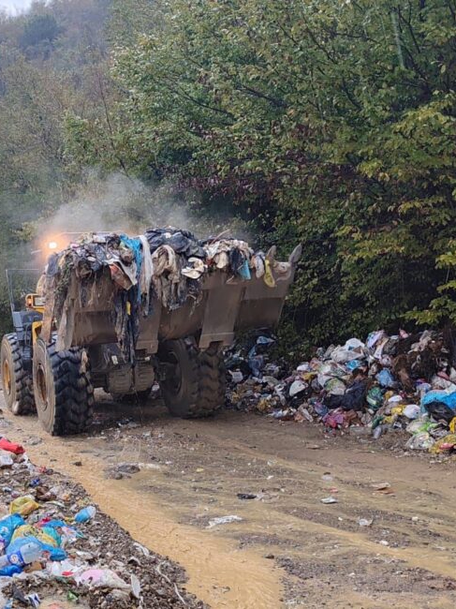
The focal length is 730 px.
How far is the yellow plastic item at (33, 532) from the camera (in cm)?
509.4
